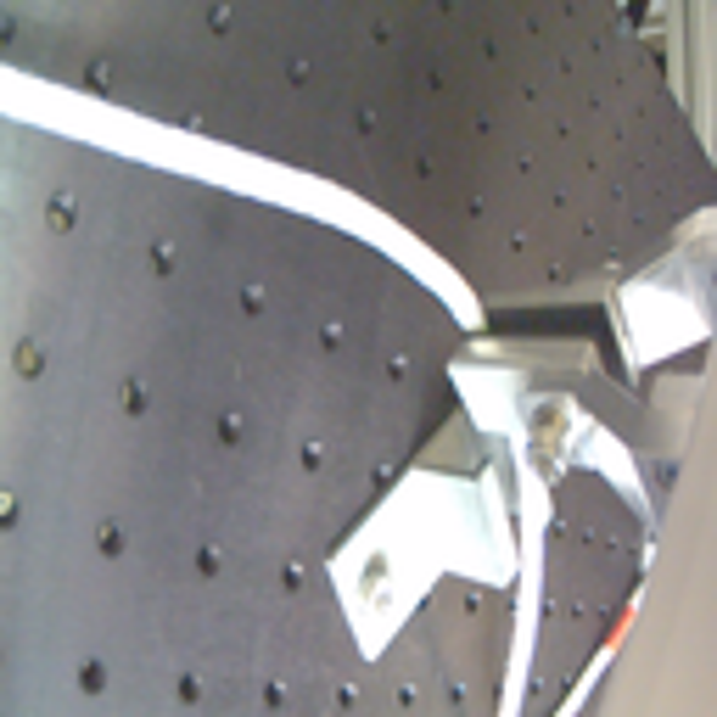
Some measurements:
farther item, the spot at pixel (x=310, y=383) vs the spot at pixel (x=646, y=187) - The spot at pixel (x=646, y=187).
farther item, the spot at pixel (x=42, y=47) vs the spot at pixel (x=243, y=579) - The spot at pixel (x=243, y=579).
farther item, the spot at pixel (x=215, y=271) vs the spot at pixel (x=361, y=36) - The spot at pixel (x=361, y=36).
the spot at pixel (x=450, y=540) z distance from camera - 0.17 meters.
